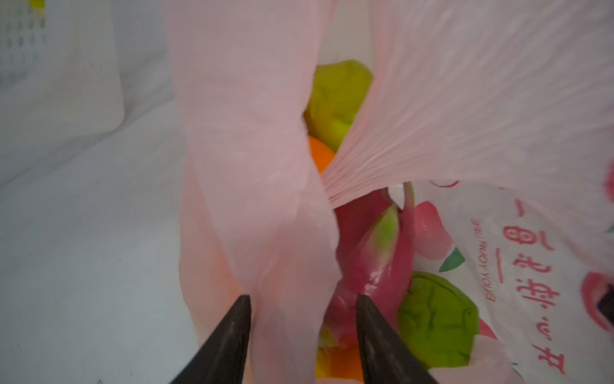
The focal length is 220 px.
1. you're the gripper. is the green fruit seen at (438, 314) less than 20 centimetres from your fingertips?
Yep.
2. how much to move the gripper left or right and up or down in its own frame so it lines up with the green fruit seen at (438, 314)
Right 9.9 centimetres, down 6.1 centimetres.
